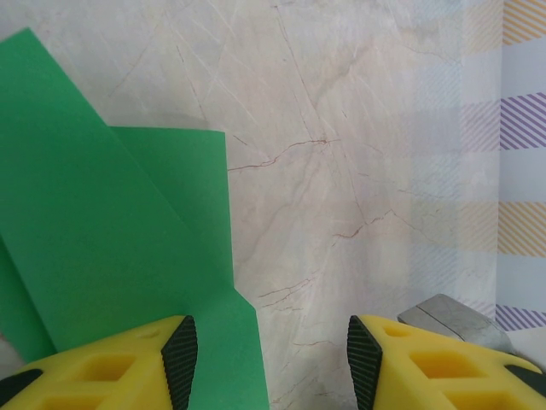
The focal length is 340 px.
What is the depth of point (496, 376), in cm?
5.8
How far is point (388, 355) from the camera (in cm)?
6.6
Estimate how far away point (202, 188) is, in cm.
10.1
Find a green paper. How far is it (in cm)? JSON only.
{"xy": [107, 258], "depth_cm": 8.0}
